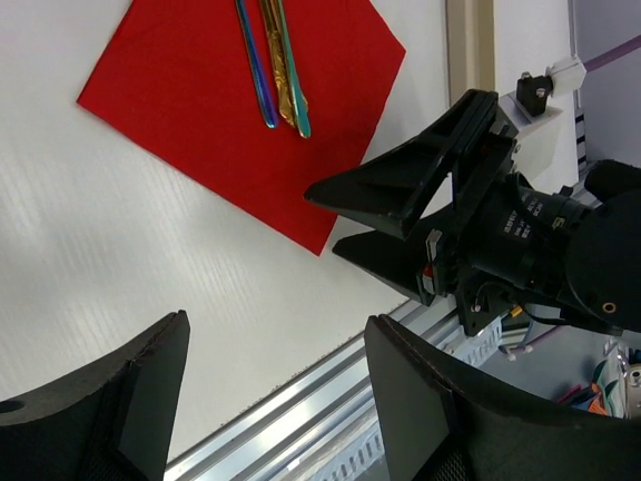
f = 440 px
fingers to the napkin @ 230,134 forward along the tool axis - 18.0 centimeters.
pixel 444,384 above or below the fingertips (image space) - Below.
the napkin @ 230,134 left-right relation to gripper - Left.
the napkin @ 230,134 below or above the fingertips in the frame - Above.
